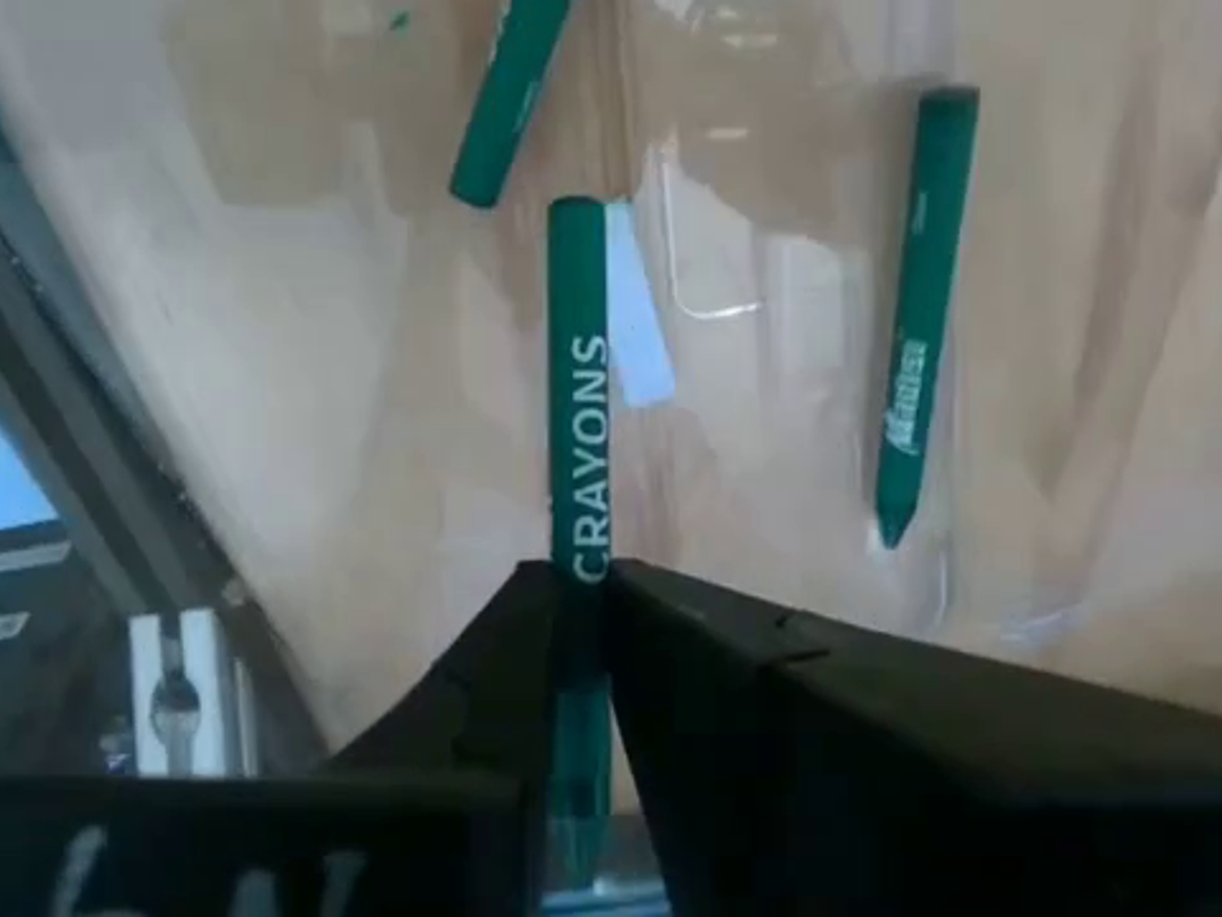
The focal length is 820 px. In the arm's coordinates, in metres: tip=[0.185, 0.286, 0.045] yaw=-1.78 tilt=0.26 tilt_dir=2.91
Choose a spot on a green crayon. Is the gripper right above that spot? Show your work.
Green crayon: at (576, 383)
Going straight down, the gripper lands at: (595, 595)
Error right in the picture ≈ -0.003 m
Error up in the picture ≈ 0.028 m
Picture right, in the arm's axes = (cos(yaw), sin(yaw)) = (cos(-1.78), sin(-1.78)) = (-0.208, -0.978)
Picture up, in the arm's axes = (-sin(yaw), cos(yaw)) = (0.978, -0.208)
Move = error right × picture right + error up × picture up = -0.003 × (-0.208, -0.978) + 0.028 × (0.978, -0.208) = (0.028, -0.003) m
Target = tip + move = (0.185, 0.286) + (0.028, -0.003) = (0.213, 0.283) m
Length of the move = √(0.028² + (-0.003)²) = 0.028 m
Lined up (within 0.02 m)? 0.028 ≥ 0.02, so no
